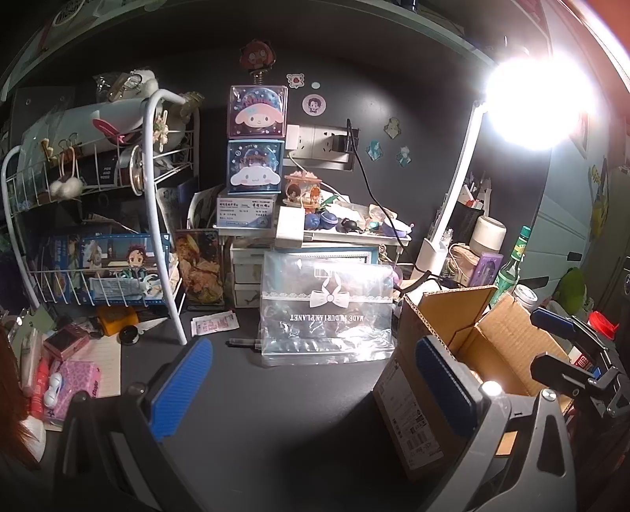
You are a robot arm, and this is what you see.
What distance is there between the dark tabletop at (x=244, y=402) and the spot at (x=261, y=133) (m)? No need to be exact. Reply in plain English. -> Around 0.39 m.
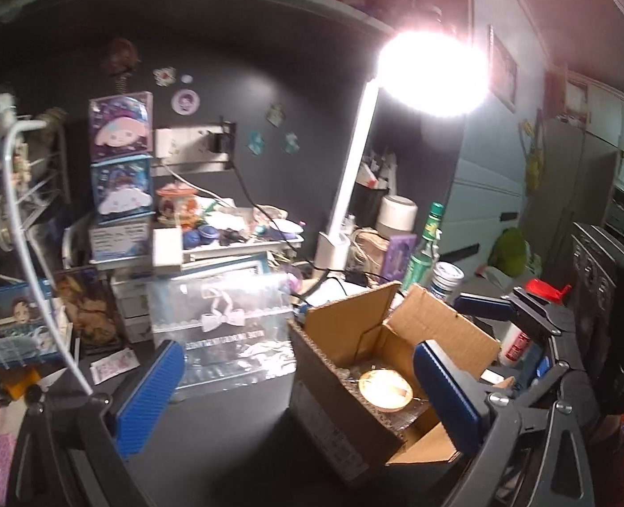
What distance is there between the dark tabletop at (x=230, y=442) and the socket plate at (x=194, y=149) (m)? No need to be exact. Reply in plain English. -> Around 0.51 m.
